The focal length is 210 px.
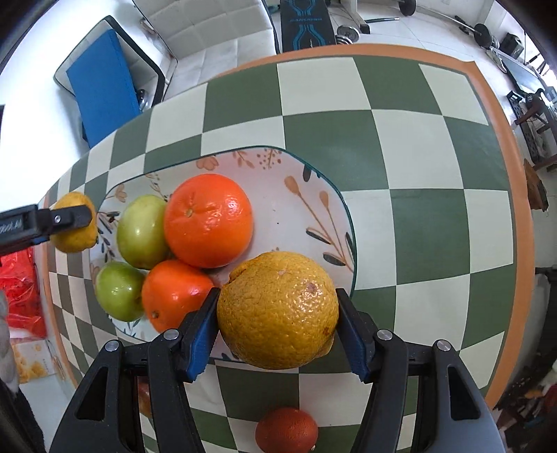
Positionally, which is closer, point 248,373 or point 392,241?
point 392,241

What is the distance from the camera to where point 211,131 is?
0.603ft

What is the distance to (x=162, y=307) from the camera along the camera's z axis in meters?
0.122

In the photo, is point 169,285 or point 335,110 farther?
point 335,110

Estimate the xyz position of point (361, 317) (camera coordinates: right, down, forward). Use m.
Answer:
(0.038, 0.036, 0.086)

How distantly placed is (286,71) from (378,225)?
6.81 inches

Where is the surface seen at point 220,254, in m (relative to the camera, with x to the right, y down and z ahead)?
(-0.034, 0.011, 0.129)

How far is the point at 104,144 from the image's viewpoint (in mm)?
226

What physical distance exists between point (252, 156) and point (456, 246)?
184 mm

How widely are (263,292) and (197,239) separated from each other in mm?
60

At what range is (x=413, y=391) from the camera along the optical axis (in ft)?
0.443

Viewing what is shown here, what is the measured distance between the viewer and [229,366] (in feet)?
0.568

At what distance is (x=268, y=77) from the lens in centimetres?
17.4

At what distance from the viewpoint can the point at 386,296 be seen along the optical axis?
0.148 metres

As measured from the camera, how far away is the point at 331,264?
0.462 feet

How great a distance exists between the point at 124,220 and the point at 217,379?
0.562 ft

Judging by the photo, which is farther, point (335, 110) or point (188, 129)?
point (188, 129)

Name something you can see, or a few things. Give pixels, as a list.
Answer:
- dark red fruit [286,430]
